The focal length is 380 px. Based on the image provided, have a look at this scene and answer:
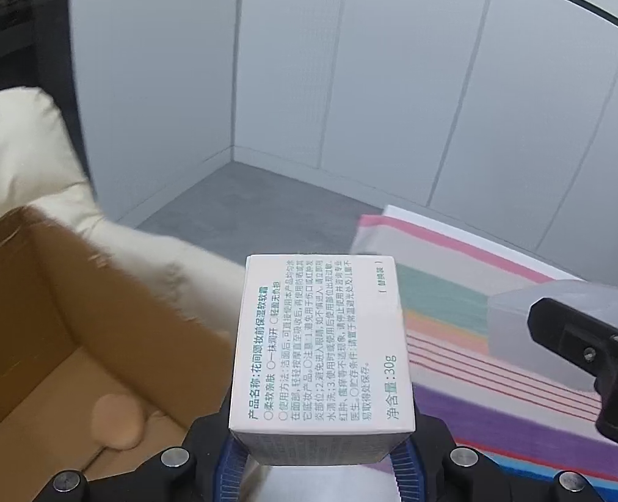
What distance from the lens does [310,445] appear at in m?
0.082

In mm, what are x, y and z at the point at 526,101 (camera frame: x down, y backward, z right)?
(-512, -1014, 701)

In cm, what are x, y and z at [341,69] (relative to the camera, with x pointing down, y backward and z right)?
(-66.6, -125.4, 11.3)

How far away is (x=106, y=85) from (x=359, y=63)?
0.836 metres

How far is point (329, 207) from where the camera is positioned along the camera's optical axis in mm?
1476

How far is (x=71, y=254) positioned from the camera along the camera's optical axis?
26.5 cm

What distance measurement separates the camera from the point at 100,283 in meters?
0.258

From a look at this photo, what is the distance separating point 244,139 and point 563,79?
1.301m

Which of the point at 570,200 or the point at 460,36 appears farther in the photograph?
the point at 570,200

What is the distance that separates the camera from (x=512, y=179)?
3.884 ft

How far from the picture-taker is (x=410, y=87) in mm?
1185

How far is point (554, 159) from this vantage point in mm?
1067

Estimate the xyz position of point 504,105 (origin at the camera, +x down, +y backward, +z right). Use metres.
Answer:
(-0.501, -1.062, 0.639)

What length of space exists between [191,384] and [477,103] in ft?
4.014

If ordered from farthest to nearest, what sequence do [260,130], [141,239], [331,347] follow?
[260,130]
[141,239]
[331,347]

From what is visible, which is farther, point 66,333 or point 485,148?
point 485,148

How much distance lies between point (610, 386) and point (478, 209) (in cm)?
137.7

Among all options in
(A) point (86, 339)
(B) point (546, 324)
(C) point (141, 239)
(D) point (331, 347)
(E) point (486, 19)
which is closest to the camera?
(D) point (331, 347)

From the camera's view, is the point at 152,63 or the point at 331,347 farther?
the point at 152,63

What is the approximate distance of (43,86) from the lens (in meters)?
0.711

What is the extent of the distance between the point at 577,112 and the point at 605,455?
107.9cm

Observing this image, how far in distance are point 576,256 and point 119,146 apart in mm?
1680

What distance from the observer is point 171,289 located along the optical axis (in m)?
0.399
